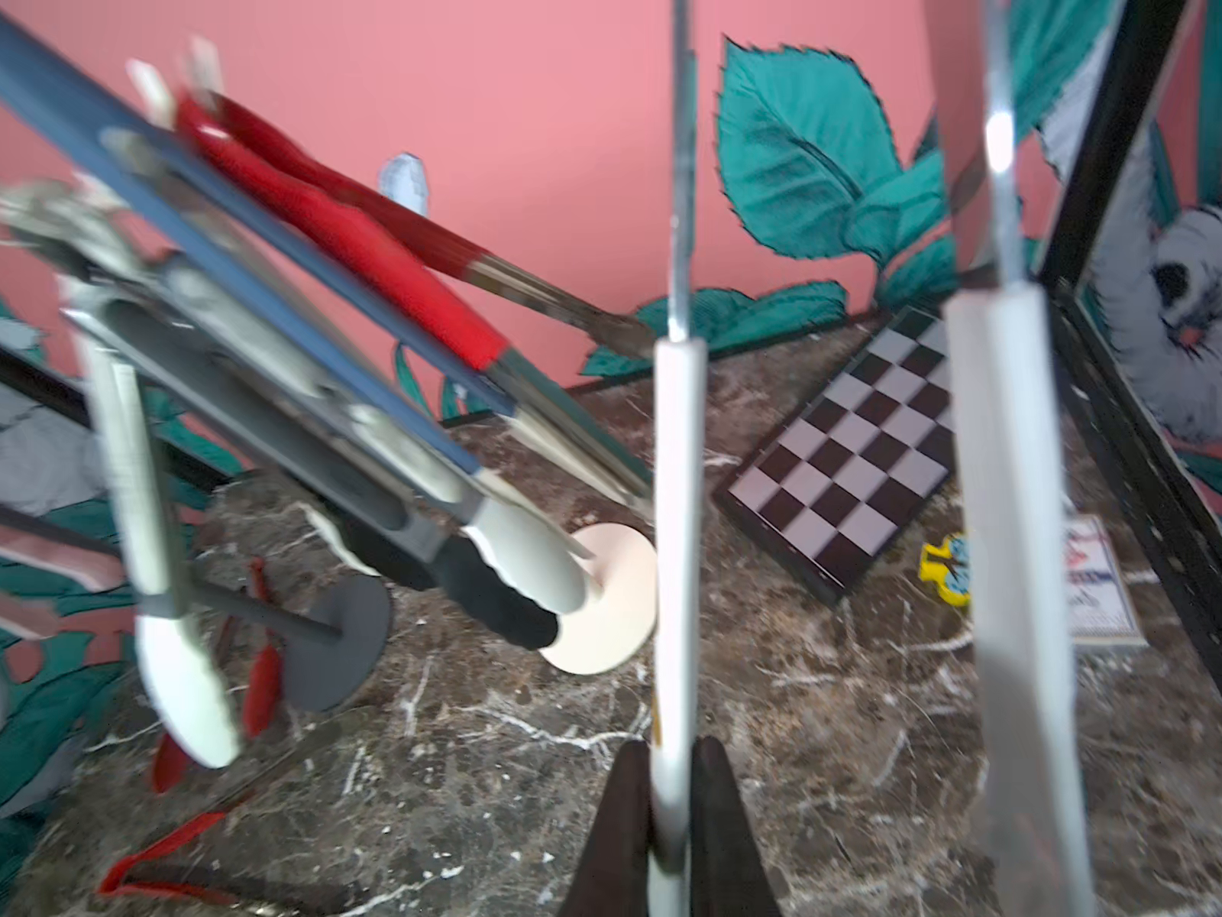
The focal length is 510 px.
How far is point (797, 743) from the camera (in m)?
0.385
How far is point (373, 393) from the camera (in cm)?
20.6
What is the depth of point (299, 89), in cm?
43.4
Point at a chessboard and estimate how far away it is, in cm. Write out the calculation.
Position in the image: (845, 472)
Edges: (811, 397), (925, 502)
Span in the image = √((925 - 811)² + (502 - 397)²) = 155 px
Real span ≈ 13.7 cm
Distance from the camera = focal length × real span / span in the image = 510 × 13.7 / 155 = 45.1 cm
